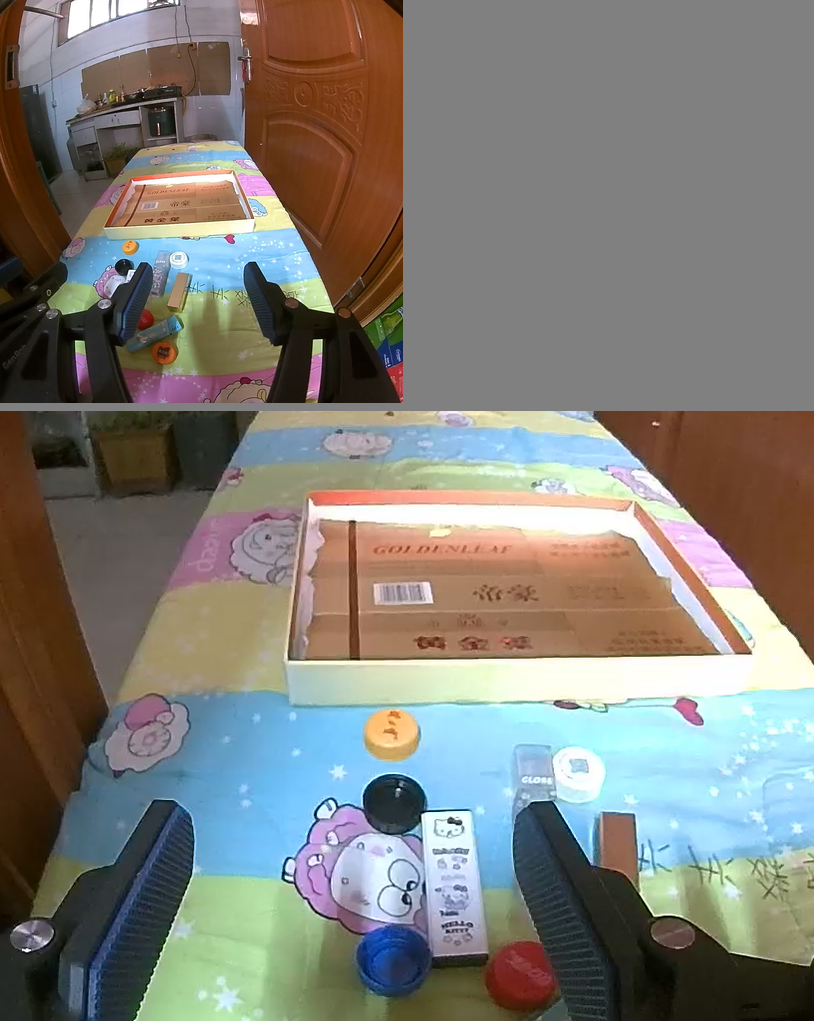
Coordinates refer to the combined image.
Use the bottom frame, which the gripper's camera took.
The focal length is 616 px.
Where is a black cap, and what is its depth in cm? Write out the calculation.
Location: (395, 803)
Edges: (362, 804), (426, 804)
Span in the image = 426 − 362 = 64 px
Physical span ≈ 3.2 cm
Depth = focal length × physical span / span in the image = 616 × 3.2 / 64 = 30.8 cm
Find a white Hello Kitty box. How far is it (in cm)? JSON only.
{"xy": [456, 888], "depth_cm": 25.4}
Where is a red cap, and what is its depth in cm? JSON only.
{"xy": [521, 977], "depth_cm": 21.6}
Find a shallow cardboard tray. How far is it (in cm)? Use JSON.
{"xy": [514, 679], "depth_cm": 34.6}
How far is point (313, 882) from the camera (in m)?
0.267
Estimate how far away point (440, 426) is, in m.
0.764
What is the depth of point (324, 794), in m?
0.307
